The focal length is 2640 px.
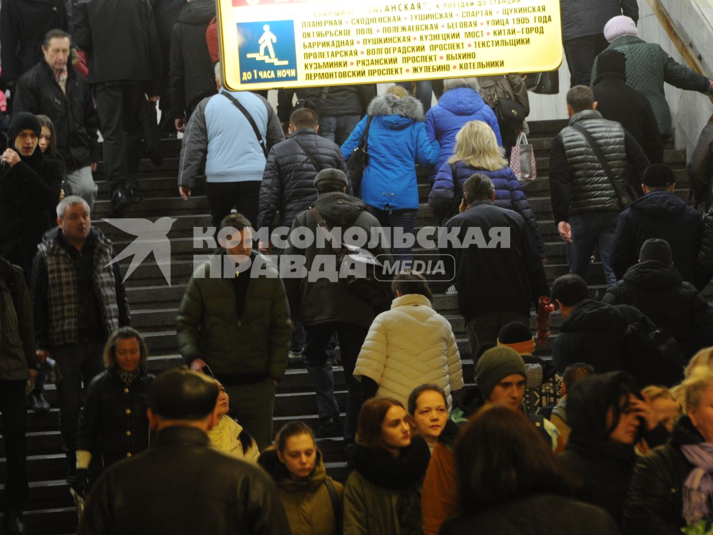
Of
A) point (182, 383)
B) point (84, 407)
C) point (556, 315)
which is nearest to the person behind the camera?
point (182, 383)

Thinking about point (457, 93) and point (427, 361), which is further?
point (457, 93)

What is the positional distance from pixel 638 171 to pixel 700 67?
20.5 ft

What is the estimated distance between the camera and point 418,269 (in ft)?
71.2

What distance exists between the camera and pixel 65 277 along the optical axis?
17.5m

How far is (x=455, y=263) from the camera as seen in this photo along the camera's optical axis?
59.8 ft

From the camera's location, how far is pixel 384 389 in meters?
15.8

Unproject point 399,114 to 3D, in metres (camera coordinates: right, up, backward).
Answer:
(0.35, 1.25, -21.57)

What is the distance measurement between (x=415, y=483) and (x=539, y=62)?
4855mm

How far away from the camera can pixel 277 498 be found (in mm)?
8430

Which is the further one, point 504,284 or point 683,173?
point 683,173

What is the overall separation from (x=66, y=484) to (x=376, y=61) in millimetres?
3485

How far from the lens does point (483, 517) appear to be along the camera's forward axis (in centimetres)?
745

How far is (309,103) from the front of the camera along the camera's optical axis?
79.4ft

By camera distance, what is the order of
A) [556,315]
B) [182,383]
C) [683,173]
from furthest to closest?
[683,173]
[556,315]
[182,383]

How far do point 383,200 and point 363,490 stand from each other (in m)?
8.83

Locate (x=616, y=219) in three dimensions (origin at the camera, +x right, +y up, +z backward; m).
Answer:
(2.01, 0.37, -20.43)

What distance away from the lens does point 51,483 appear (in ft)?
57.5

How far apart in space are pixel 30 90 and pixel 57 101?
0.84 feet

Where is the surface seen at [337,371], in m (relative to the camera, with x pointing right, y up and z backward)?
(-0.14, -0.76, -19.33)

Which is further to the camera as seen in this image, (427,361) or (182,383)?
(427,361)

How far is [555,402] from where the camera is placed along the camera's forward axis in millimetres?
15092

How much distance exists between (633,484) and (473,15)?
7488 millimetres
